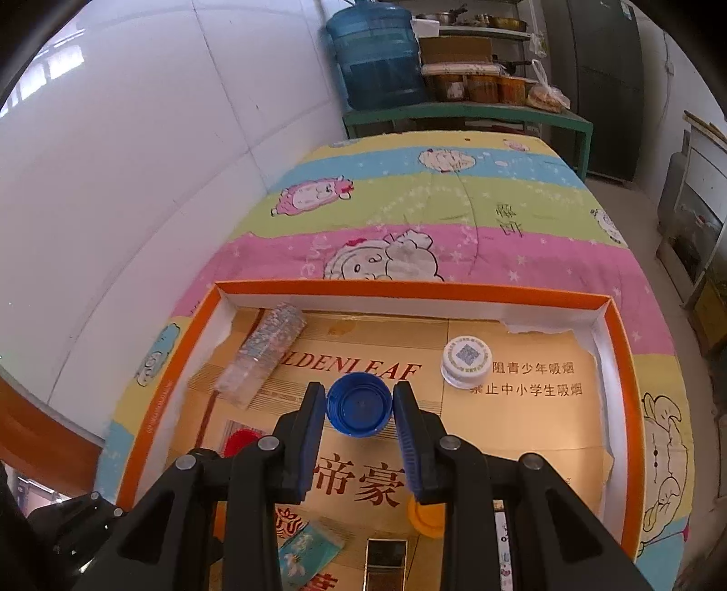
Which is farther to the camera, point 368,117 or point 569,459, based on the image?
point 368,117

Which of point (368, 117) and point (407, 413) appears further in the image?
point (368, 117)

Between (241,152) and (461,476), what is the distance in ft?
1.553

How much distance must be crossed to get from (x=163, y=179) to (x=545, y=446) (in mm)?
420

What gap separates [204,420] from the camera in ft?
0.533

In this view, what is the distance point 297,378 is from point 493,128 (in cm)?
155.6

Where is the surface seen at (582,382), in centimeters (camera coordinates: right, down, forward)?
(13.5, 4.0, 12.7)

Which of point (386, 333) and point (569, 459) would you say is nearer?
point (569, 459)

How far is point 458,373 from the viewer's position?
0.143 m

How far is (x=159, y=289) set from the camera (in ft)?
0.837

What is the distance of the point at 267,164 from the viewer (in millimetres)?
420

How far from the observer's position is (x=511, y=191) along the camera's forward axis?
0.273 metres

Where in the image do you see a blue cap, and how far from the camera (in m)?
(360, 403), 0.129 m

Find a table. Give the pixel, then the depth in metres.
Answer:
(453, 199), 0.278 metres

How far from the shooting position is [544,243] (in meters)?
0.210

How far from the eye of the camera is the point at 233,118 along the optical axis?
0.318m

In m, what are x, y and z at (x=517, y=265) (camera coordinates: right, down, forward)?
(0.129, -0.043, 0.201)

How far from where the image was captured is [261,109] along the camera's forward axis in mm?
372

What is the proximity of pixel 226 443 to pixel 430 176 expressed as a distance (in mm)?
360

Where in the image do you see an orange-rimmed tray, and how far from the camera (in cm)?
(408, 289), 17.0 cm

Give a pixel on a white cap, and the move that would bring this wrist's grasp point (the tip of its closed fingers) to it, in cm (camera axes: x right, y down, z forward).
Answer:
(467, 359), offset (5.8, -1.3, 1.7)
